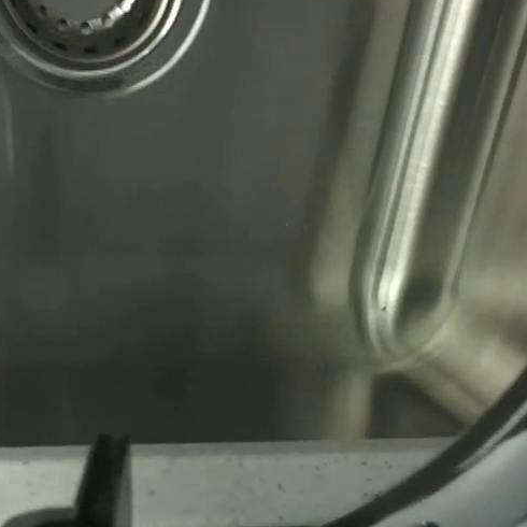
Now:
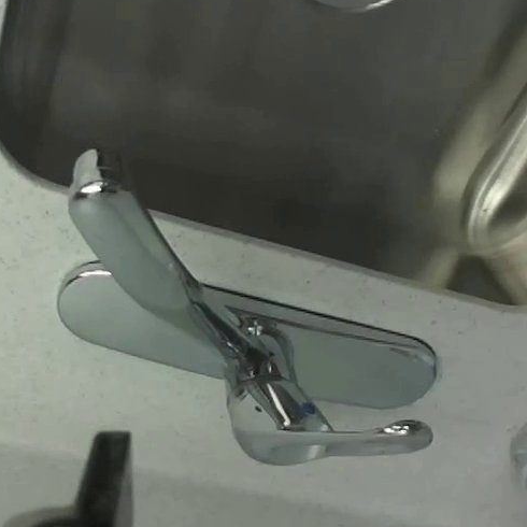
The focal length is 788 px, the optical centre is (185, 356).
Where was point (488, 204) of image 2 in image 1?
[386, 300]
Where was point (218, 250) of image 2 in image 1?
out of view
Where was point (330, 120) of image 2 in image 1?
[142, 246]
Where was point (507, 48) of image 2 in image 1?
[341, 98]
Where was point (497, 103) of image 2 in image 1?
[352, 170]
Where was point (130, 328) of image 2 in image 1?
out of view
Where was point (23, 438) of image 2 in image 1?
out of view
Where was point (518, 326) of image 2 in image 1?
hidden
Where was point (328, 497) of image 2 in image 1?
out of view
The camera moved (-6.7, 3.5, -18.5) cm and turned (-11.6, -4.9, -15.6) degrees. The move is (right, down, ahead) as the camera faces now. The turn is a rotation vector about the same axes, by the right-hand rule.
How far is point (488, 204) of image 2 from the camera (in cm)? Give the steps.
Same point in image 1: (386, 300)
Lens distortion: small
Corrected for the turn = (386, 300) rotated by (11.6, 4.9, 15.6) degrees = (496, 203)
Shift in x = 496 - 488 = 8 px, too small to triangulate
Depth: about 59.3 cm
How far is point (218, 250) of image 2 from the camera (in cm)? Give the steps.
Same point in image 1: out of view, so can't triangulate
Depth: about 46.5 cm
